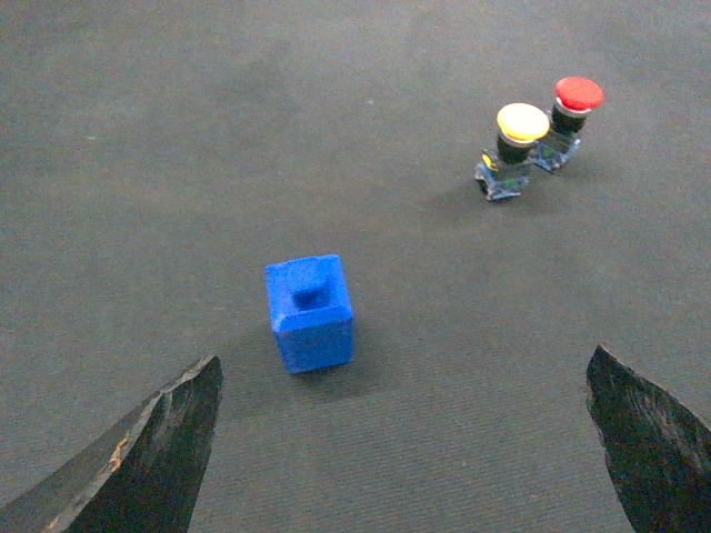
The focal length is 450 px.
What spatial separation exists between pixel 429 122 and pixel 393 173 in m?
0.088

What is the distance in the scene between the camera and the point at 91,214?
0.383 m

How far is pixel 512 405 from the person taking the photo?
11.53 inches

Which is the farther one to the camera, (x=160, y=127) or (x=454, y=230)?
(x=160, y=127)

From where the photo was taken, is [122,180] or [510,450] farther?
[122,180]

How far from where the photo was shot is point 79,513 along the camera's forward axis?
0.060 m

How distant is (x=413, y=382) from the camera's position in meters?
0.300

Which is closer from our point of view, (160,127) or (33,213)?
(33,213)

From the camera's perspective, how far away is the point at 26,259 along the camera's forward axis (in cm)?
35.4

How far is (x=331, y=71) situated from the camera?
0.515 meters

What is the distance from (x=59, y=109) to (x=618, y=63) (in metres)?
0.634

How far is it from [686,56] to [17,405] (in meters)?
0.764

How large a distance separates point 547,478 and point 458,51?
1.599ft

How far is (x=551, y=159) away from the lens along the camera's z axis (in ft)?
1.345

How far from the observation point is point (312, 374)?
301 mm

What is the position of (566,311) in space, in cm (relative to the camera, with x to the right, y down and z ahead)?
(14.7, 2.5, 33.4)

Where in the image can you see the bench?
(444,366)

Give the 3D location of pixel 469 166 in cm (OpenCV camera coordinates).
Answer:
(9.5, -10.5, 42.2)
